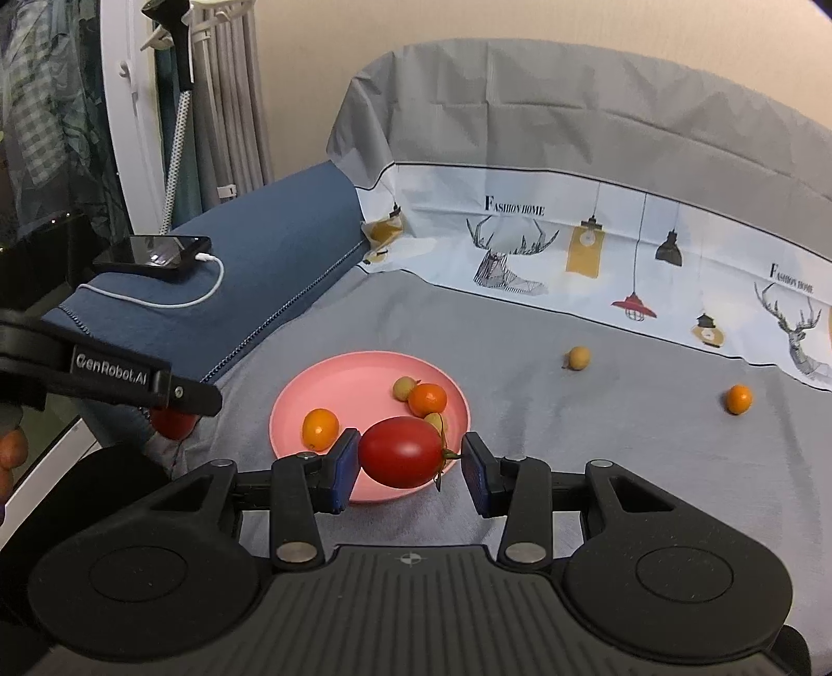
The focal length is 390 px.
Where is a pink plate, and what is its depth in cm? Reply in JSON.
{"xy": [353, 386], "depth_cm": 43.2}
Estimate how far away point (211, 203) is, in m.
0.823
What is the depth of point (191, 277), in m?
0.369
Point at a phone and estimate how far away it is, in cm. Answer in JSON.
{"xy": [163, 257], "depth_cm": 35.7}
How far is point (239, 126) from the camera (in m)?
0.858
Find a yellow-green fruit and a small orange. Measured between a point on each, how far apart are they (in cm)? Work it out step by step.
Yellow-green fruit: at (403, 386), depth ≈ 40.9 cm
Small orange: at (426, 398), depth ≈ 38.3 cm
Gap across the image ≈ 2.5 cm
Depth gap = 40.9 - 38.3 = 2.6 cm
Distance = √(gap across the image² + depth gap²) = √(2.5² + 2.6²) = 3.6 cm
